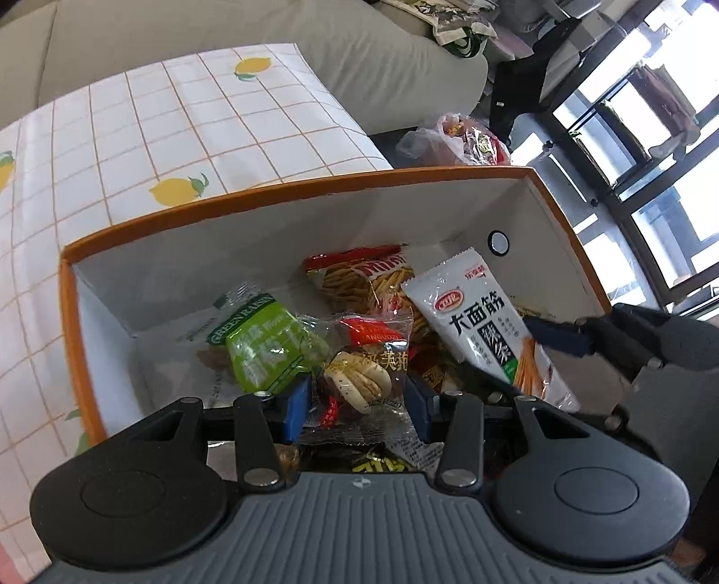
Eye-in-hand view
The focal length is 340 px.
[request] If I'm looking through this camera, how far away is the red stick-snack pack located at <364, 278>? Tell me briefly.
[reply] 8.3 in from the camera.
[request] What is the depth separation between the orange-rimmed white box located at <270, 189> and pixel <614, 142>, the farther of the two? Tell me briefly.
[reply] 46.9 in farther.
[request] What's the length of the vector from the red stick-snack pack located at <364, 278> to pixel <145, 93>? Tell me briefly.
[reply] Best guess: 12.6 in.
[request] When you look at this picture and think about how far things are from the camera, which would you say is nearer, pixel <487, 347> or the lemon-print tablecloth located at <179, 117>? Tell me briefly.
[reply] Pixel <487, 347> is the nearer one.
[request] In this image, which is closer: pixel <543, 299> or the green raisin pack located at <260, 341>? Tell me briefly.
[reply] the green raisin pack located at <260, 341>
